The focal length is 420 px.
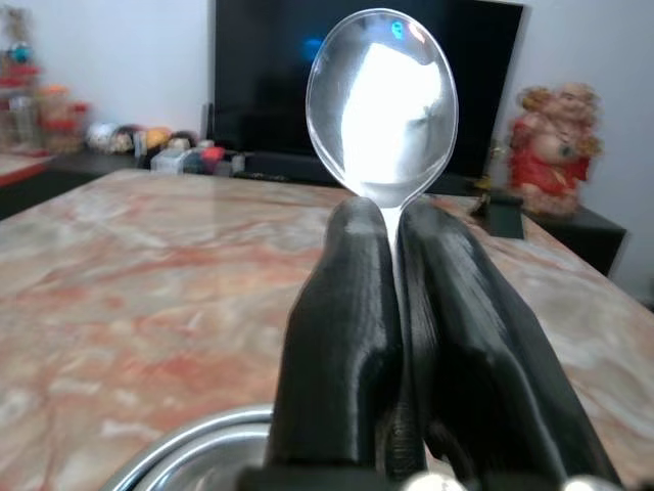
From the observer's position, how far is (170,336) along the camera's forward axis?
0.374 metres

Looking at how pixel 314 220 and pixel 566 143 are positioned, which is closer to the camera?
pixel 314 220

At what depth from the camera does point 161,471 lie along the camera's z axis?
208 mm

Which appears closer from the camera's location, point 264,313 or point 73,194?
point 264,313

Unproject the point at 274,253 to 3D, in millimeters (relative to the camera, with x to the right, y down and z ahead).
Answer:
(-66, 14, 557)

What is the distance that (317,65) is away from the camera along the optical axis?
0.379 ft

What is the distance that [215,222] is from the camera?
0.648 m

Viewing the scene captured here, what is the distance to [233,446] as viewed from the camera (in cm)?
22.5

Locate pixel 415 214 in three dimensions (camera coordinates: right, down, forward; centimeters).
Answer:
(2.0, -0.6, 9.0)

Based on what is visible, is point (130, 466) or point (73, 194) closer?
point (130, 466)

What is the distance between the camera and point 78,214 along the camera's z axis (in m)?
0.634

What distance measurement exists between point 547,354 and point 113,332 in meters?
0.386

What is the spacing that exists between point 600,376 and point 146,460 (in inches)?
15.17

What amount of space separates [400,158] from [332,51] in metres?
0.035

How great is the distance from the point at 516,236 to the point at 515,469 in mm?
712

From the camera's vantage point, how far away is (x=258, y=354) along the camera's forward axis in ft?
1.183

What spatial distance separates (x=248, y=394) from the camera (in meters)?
0.316
